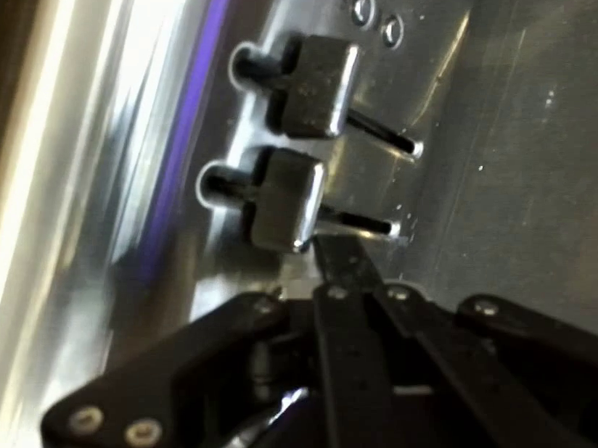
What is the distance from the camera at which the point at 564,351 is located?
0.11 metres

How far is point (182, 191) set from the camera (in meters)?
0.14

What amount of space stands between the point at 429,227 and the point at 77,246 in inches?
7.11

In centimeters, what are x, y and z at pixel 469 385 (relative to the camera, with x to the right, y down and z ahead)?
(2.8, 2.7, 9.3)

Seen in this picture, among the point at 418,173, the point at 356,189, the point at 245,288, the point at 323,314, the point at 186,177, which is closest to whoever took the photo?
the point at 323,314

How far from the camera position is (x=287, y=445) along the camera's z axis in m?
0.09

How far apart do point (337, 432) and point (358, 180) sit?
12.4 cm

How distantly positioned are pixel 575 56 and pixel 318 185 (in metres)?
0.16

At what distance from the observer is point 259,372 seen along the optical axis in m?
0.12

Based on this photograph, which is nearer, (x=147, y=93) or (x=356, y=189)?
(x=147, y=93)

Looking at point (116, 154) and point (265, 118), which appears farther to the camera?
point (265, 118)

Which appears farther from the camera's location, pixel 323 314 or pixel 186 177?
pixel 186 177

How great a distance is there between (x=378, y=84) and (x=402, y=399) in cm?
12.0

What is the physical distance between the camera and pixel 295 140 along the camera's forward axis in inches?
6.28

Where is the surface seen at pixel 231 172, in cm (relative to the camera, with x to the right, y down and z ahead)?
(-1.9, -1.4, 14.9)

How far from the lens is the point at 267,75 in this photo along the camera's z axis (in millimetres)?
150

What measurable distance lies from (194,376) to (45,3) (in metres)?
0.09

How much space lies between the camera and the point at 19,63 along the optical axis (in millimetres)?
118

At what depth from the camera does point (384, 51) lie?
0.607ft

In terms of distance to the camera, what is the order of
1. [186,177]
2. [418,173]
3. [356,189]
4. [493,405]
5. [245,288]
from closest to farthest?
[493,405], [186,177], [245,288], [356,189], [418,173]

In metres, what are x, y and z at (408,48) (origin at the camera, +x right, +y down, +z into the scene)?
(0.039, -0.064, 0.197)

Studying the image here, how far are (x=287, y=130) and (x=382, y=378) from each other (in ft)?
0.28

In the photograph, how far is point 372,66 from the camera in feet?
0.59
